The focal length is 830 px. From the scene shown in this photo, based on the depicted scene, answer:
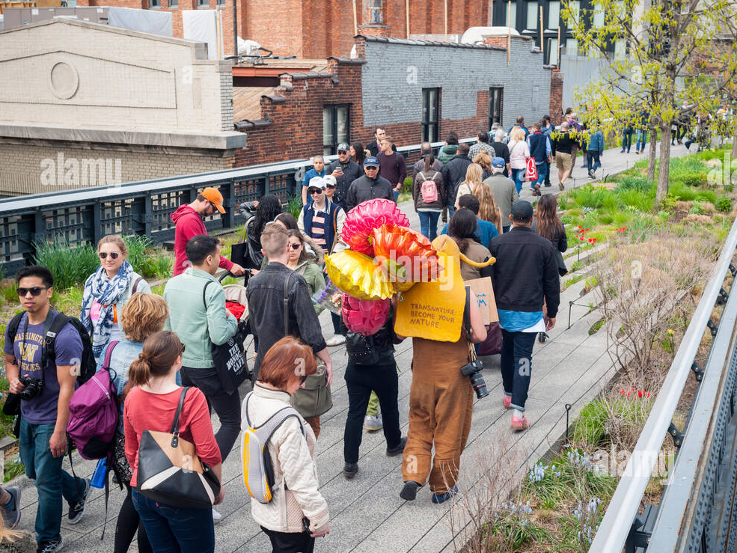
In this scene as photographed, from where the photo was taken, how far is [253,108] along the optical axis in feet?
75.5

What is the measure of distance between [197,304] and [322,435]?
2.17 m

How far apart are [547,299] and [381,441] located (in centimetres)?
198

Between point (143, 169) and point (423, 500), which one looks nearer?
point (423, 500)

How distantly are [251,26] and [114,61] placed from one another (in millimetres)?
17987

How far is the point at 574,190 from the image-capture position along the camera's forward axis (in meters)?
19.6

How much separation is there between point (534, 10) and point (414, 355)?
66356 mm

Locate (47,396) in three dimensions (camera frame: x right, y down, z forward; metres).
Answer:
(-2.04, 0.77, 5.37)

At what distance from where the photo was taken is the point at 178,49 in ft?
67.8

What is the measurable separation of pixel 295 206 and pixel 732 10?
40.7 ft

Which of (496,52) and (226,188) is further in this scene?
(496,52)

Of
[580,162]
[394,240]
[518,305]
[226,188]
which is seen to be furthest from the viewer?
[580,162]

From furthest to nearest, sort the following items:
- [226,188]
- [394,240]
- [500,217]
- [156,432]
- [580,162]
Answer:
[580,162], [226,188], [500,217], [394,240], [156,432]

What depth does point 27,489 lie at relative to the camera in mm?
6683

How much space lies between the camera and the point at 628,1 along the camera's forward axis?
59.3ft

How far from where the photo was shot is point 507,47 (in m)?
34.0

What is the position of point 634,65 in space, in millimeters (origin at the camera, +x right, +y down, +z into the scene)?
(6069, -4807, 18723)

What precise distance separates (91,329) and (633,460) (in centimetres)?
441

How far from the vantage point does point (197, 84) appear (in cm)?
2033

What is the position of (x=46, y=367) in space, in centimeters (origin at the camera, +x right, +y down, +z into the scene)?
(-202, 57, 532)

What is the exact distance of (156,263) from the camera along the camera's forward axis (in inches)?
489

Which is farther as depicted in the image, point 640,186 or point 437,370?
point 640,186

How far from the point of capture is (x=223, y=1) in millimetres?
39806
